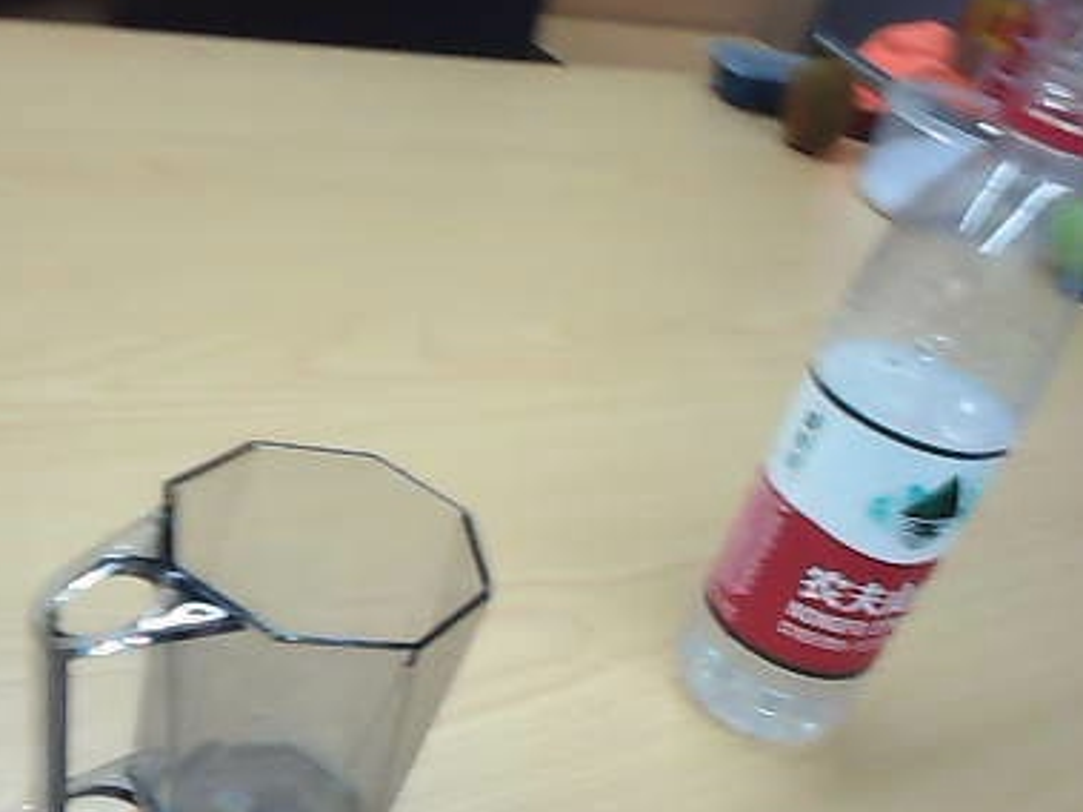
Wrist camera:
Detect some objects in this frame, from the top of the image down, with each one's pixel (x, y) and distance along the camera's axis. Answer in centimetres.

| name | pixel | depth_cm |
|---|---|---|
| orange object | [924, 50] | 121.6 |
| blue object | [750, 75] | 114.8 |
| brown object | [821, 90] | 106.2 |
| clear plastic cup | [924, 130] | 96.6 |

